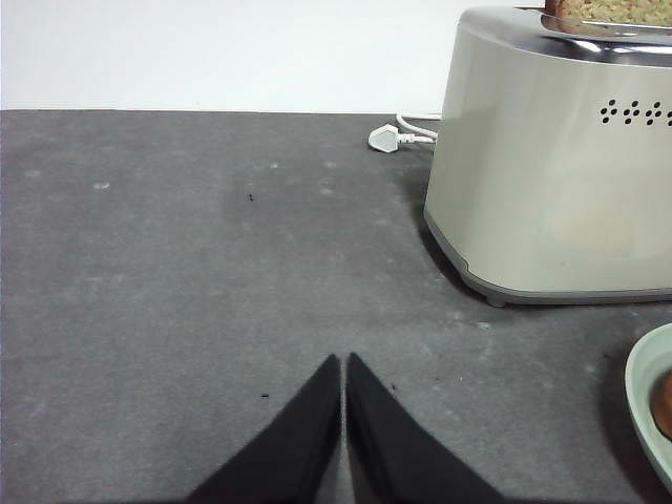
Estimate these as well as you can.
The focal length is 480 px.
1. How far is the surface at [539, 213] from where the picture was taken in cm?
29.9 cm.
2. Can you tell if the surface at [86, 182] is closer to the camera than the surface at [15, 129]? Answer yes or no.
Yes.
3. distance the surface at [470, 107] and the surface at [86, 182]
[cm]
38.0 cm.
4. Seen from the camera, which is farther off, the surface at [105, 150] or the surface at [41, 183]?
The surface at [105, 150].
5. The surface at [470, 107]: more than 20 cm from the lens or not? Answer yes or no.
Yes.
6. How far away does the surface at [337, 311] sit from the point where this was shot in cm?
33.6 cm.
